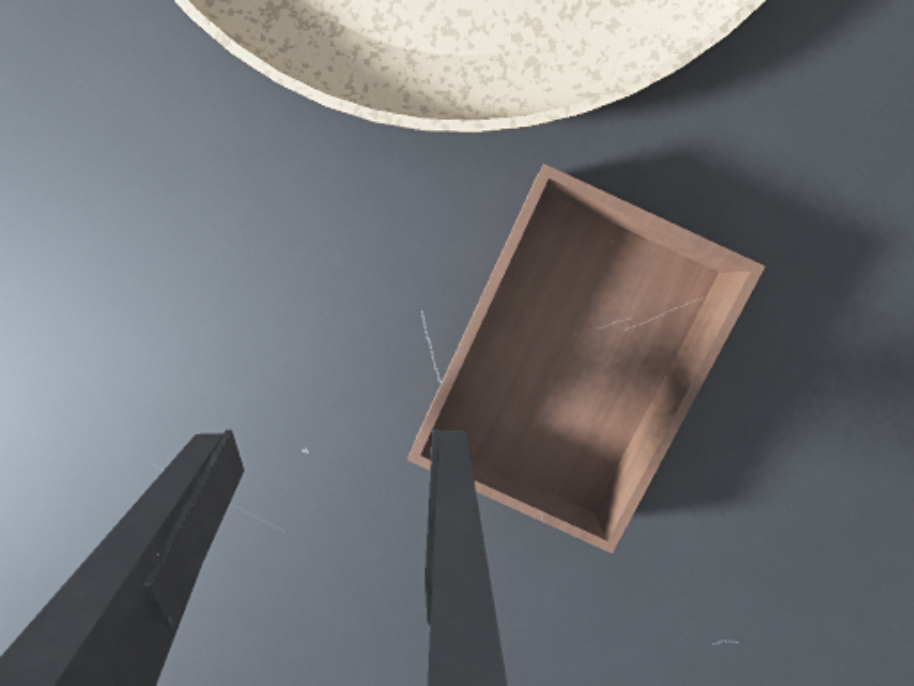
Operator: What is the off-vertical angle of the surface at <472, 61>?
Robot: 75 deg
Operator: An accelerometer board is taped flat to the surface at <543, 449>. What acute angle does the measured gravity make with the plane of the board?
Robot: 90 deg
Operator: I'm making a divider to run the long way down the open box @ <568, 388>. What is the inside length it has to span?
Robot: 7 centimetres
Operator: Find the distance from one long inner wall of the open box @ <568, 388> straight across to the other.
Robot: 5 centimetres
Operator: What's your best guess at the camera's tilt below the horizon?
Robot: 82 deg
